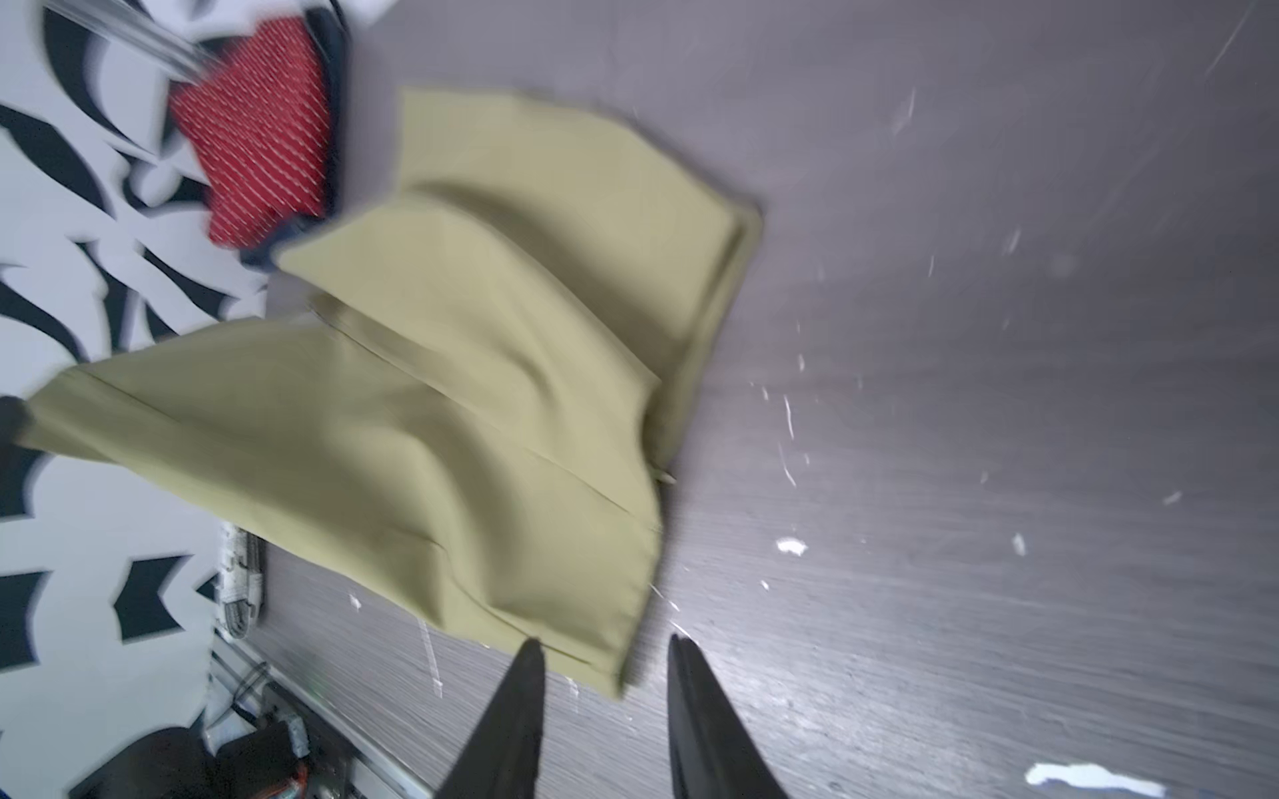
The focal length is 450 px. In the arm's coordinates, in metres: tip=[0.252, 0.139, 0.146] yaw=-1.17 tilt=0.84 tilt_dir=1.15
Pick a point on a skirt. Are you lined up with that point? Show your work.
Skirt: at (450, 380)
Where the gripper would land if it went straight down: (796, 545)
Error right in the image ≈ -0.228 m
Error up in the image ≈ 0.091 m
Image right, in the arm's axes = (cos(yaw), sin(yaw)) = (cos(-1.17), sin(-1.17)) = (0.390, -0.921)
Image up, in the arm's axes = (-sin(yaw), cos(yaw)) = (0.921, 0.390)
Move = error right × image right + error up × image up = -0.228 × (0.390, -0.921) + 0.091 × (0.921, 0.390) = (-0.005, 0.245) m
Goal = tip + move = (0.252, 0.139) + (-0.005, 0.245) = (0.247, 0.384) m
Length of the move = √((-0.005)² + 0.245²) = 0.245 m
Lined up (within 0.02 m)? 0.245 ≥ 0.02, so no
